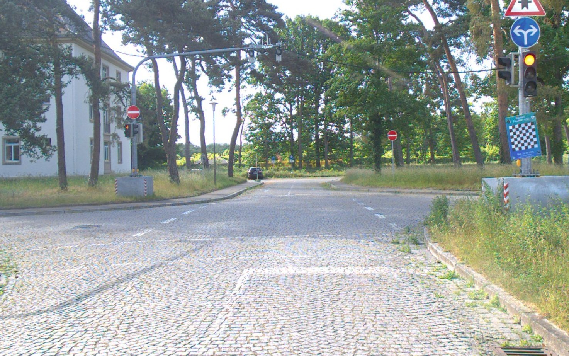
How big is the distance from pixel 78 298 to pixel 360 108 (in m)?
34.5

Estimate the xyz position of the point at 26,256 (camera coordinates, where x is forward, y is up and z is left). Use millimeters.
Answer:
(12886, -1492, 5173)

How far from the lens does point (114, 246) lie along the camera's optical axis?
13239 millimetres

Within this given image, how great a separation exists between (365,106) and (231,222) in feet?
88.5

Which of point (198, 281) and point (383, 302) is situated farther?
point (198, 281)

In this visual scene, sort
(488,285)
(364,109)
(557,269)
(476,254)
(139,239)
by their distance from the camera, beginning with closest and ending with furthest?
(557,269), (488,285), (476,254), (139,239), (364,109)

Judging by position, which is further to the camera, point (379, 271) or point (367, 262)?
point (367, 262)

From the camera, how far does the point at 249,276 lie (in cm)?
876

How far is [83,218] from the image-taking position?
20.6 m

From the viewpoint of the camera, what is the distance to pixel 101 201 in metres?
27.7

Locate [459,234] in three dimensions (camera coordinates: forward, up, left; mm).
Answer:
(10539, -922, -2984)

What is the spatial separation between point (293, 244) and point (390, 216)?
643 centimetres

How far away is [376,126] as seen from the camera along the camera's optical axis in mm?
42147

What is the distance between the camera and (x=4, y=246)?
14746mm

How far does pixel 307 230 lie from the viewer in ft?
47.4

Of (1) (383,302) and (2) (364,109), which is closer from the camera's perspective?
(1) (383,302)

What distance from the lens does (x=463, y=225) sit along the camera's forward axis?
1067 cm

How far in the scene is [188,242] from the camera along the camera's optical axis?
1310 centimetres

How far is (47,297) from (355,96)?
35.3 metres

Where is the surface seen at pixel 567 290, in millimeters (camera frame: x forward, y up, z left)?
(6164, -1082, -2853)

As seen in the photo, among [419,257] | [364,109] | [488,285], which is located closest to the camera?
[488,285]

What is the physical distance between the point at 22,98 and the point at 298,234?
15.5m

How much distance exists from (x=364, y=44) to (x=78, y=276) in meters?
33.2
